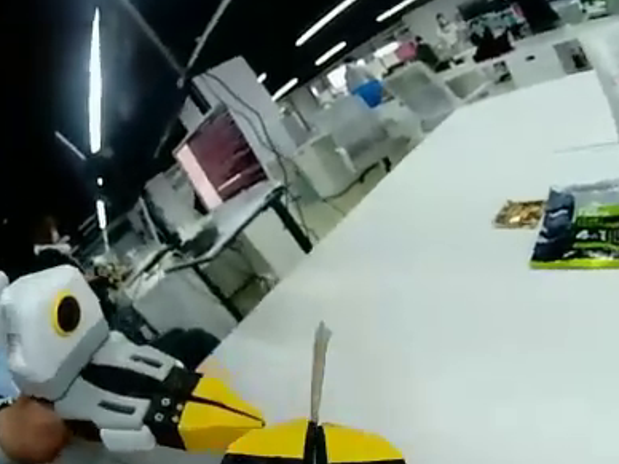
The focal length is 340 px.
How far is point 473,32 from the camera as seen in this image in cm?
420.5

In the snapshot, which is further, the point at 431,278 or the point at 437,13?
the point at 437,13

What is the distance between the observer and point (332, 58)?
547.9cm

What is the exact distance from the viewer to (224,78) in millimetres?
4378

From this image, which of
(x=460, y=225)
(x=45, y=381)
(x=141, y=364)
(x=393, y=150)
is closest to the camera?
(x=45, y=381)

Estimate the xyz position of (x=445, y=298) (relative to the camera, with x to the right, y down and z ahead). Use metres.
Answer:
(0.139, 0.066, 0.319)

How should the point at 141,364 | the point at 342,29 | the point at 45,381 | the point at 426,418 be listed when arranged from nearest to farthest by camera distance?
the point at 45,381 < the point at 141,364 < the point at 426,418 < the point at 342,29

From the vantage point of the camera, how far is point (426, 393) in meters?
0.233

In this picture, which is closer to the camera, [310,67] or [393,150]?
[393,150]

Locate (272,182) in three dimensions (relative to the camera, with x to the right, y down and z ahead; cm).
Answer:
(-8.3, -11.2, 75.1)

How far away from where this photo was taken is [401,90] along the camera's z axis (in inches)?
75.25

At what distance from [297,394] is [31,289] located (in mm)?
271

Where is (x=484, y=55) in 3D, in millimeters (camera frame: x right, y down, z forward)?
(1307, -1381, 2064)

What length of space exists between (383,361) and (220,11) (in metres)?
3.853

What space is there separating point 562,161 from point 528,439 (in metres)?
0.410

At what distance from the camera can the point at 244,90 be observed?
4.481m

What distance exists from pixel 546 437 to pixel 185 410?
0.717 ft

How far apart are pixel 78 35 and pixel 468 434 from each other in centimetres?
297.1

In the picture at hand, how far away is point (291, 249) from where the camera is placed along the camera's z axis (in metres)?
2.150

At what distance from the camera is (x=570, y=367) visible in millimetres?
167

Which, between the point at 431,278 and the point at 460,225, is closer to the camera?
the point at 431,278

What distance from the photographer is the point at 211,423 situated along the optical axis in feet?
0.511

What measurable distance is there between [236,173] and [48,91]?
2.572 m
